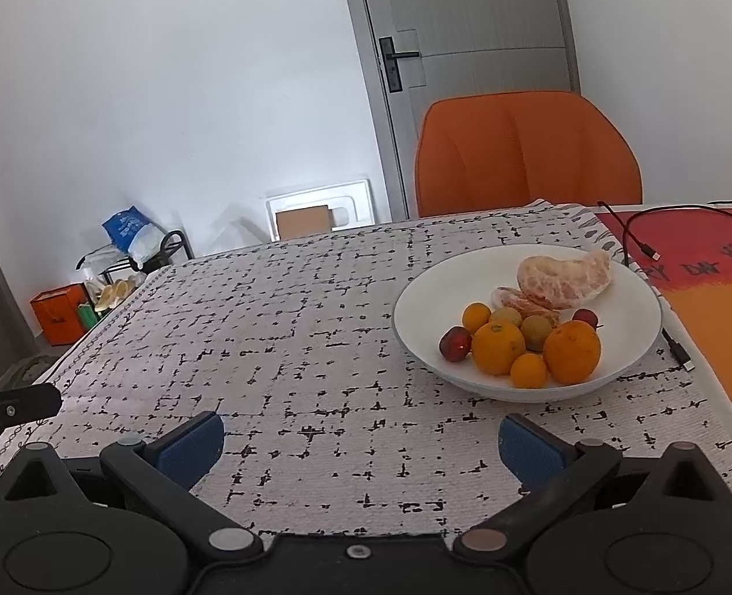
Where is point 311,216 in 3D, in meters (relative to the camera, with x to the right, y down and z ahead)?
(-0.232, -0.348, 1.816)

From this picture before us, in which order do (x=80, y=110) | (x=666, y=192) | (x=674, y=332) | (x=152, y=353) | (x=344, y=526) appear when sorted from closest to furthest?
(x=344, y=526)
(x=674, y=332)
(x=152, y=353)
(x=666, y=192)
(x=80, y=110)

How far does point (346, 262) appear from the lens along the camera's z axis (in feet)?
1.69

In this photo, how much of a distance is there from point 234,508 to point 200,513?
19.9cm

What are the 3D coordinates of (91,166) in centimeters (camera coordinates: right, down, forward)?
(-139.2, -68.3, 180.2)

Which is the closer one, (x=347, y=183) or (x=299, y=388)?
(x=299, y=388)

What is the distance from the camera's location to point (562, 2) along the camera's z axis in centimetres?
129.4

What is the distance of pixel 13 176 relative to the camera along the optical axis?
1808 mm

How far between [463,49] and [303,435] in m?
1.66

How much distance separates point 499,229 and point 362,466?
1.178ft

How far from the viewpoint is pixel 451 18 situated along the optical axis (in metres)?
1.41

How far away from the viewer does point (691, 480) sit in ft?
0.21

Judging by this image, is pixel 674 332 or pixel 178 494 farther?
pixel 674 332

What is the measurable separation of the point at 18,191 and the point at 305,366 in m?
2.58

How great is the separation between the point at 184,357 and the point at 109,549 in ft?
1.22

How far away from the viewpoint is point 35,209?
190.9 cm

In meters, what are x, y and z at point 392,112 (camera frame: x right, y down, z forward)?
(0.107, -0.742, 1.618)

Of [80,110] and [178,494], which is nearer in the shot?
[178,494]

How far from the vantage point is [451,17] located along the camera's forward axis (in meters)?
1.41

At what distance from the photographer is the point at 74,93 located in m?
1.61

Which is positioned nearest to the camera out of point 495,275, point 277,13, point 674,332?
point 674,332

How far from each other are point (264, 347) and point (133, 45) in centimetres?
191.6

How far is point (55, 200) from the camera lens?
74.28 inches
